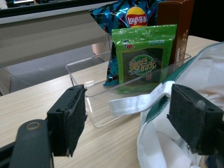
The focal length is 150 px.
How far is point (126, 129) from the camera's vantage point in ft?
0.96

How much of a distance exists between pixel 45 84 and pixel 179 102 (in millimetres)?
437

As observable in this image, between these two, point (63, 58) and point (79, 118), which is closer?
point (79, 118)

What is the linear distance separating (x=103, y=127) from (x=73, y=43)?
1425 millimetres

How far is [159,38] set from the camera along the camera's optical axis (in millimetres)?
277

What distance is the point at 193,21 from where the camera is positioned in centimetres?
127.5

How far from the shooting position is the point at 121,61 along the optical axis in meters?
0.31

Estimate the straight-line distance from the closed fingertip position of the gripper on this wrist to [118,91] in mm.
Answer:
166

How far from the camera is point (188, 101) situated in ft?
0.26

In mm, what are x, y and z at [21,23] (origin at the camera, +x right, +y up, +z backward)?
(-764, 511, -1295)

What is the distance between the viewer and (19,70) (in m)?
2.06

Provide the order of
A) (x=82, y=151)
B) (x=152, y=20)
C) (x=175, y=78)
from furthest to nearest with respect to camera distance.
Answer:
(x=152, y=20) > (x=82, y=151) > (x=175, y=78)

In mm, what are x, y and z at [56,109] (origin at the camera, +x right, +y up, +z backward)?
(-25, -12, -70)

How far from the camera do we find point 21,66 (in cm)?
213.1

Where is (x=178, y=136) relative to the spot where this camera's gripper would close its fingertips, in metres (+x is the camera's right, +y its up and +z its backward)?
(0.091, -0.074, -0.120)

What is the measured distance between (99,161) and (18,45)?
1455 millimetres

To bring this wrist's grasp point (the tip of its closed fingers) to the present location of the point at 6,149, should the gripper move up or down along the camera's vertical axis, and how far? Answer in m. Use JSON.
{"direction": "down", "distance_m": 0.018}

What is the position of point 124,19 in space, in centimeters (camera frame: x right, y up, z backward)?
(2.5, 13.0, -30.7)

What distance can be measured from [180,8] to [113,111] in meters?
0.21

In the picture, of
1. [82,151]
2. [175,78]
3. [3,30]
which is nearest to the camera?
[175,78]

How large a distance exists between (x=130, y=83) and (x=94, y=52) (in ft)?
6.78

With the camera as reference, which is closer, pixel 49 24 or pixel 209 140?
pixel 209 140

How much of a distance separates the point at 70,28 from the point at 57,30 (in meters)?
0.12

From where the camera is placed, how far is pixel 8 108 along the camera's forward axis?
38.2 centimetres

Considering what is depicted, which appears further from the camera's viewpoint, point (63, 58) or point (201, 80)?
point (63, 58)

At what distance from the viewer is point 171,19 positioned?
28.3cm

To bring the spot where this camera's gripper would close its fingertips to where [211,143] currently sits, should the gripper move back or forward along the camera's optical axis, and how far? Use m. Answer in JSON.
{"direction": "back", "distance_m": 0.042}
